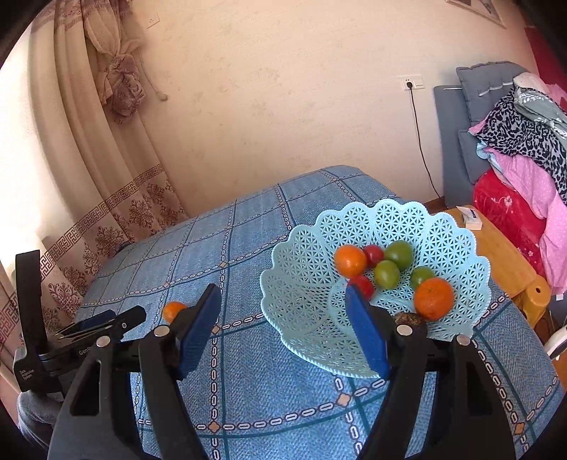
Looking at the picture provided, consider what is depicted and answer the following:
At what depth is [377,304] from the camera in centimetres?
19.4

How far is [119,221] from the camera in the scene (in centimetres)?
66.9

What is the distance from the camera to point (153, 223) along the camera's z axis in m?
0.841

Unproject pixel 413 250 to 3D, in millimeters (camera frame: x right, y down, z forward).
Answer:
(156, 22, 223)

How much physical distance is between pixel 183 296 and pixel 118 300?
0.198m

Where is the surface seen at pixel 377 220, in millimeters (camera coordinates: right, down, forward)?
(122, -14, 257)

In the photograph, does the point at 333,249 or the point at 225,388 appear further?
the point at 333,249

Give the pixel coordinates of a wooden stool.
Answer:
(496, 247)

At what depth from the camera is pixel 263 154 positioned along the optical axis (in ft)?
3.607

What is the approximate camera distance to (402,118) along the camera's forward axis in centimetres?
100.6

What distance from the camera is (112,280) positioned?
436 mm

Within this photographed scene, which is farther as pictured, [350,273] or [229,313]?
[229,313]

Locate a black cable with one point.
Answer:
(421, 149)

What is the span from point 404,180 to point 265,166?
34.38 inches

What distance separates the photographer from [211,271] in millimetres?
353

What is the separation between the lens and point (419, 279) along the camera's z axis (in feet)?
0.572

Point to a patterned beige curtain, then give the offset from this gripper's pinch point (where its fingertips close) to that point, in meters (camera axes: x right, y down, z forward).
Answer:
[106,149], offset (-0.707, -0.373, 0.493)

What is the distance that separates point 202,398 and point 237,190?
1.114 meters

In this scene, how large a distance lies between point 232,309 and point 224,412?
0.138 meters

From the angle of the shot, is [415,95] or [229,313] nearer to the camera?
[229,313]

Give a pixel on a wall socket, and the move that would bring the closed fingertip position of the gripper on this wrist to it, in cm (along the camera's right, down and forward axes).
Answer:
(415, 81), offset (80.2, -93.5, 75.0)
